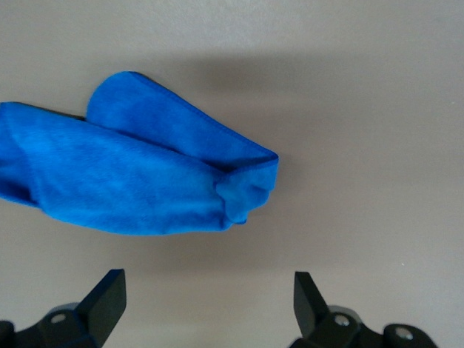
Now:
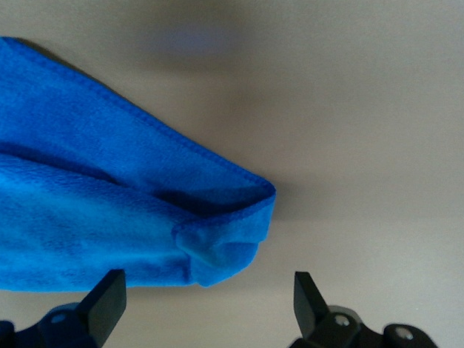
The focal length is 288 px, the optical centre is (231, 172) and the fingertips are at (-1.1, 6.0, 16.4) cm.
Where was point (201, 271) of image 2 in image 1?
[232, 207]
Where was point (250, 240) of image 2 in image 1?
[263, 185]
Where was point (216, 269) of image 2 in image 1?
[241, 204]
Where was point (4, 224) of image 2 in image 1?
[114, 179]
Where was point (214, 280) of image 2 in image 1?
[240, 212]
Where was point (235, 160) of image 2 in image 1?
[252, 138]
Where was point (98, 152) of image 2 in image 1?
[171, 133]
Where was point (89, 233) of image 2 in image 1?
[162, 187]
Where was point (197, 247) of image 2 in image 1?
[230, 188]
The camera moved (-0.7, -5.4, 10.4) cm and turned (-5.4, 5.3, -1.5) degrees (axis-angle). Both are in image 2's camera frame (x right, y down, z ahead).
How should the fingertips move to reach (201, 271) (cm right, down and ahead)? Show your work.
Match in image 1: (232, 207)
Lens distortion: small
Without the rotation = (232, 207) rotated by (5.4, -5.3, 1.5) degrees = (205, 179)
Shift in y = 179 - 271 = -92 px
Pixels from centre = 179 - 172 = 7 px
Depth = (focal length × move down - pixels from centre × move ahead) / shift = (288 × (-5.4) - 7 × 10.4) / (-92) = (-1555.2 - 72.8) / (-92) = -1628 / (-92) = 17.7 cm
Right of the camera = (x - centre x) × depth / focal length = (201 - 231) × 17.7 / 288 = -1.8 cm
Down from the camera = (y - centre y) × depth / focal length = (271 - 172) × 17.7 / 288 = 6.1 cm
Offset = (right, down, depth) - fingertips = (-1.8, 6.1, 17.7) - (-1.1, 6.0, 16.4) = (-0.7, 0.1, 1.3) cm
Would the fingertips close on that exact spot? maybe
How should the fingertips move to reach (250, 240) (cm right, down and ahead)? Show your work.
Match in image 1: (263, 185)
Lens distortion: small
Without the rotation = (263, 185) rotated by (5.4, -5.3, 1.5) degrees = (236, 158)
Shift in y = 158 - 240 = -82 px
Pixels from centre = 158 - 172 = -14 px
Depth = (focal length × move down - pixels from centre × move ahead) / shift = (288 × (-5.4) - (-14) × 10.4) / (-82) = (-1555.2 - (-145.6)) / (-82) = -1409.6 / (-82) = 17.2 cm
Right of the camera = (x - centre x) × depth / focal length = (250 - 231) × 17.2 / 288 = 1.1 cm
Down from the camera = (y - centre y) × depth / focal length = (240 - 172) × 17.2 / 288 = 4.1 cm
Offset = (right, down, depth) - fingertips = (1.1, 4.1, 17.2) - (-1.1, 6.0, 16.4) = (2.2, -1.9, 0.8) cm
Would the fingertips close on that exact spot? no
